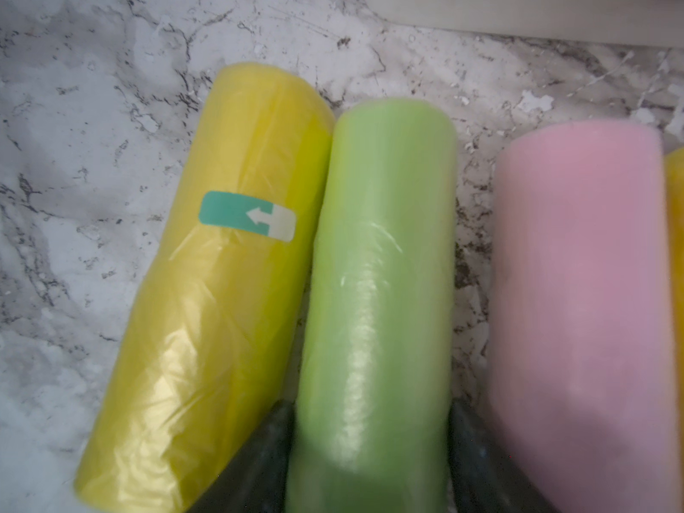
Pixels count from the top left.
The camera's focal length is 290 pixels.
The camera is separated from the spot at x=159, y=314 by 85 mm.
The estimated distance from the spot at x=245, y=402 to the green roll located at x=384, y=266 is 55 mm.
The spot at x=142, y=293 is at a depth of 90 mm.
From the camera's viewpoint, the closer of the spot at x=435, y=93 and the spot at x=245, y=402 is the spot at x=245, y=402.
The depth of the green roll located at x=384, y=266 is 82 mm.
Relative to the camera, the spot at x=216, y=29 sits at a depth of 163 mm.
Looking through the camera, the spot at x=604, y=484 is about 64 mm away.
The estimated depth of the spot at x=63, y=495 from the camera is 126 mm.
